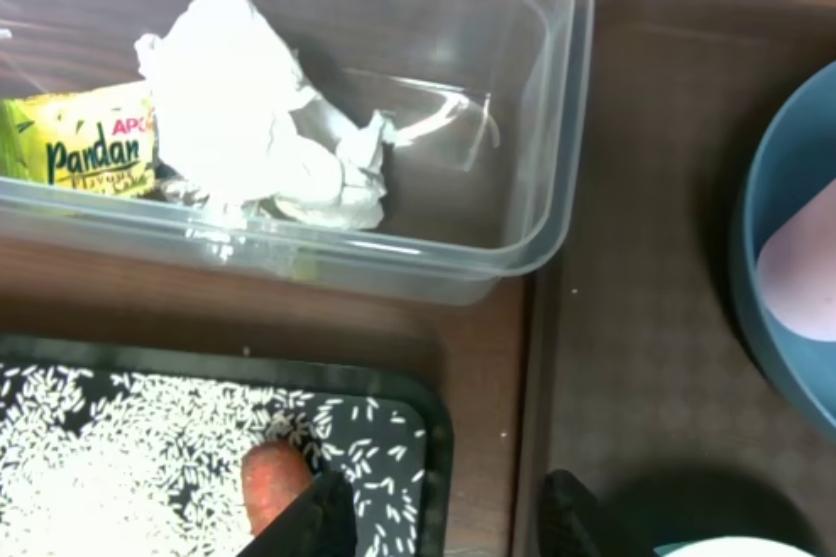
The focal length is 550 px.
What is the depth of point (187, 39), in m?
0.21
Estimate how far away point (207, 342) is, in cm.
25.1
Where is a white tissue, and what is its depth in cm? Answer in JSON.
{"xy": [246, 119], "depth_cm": 20.2}
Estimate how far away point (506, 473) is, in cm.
24.1
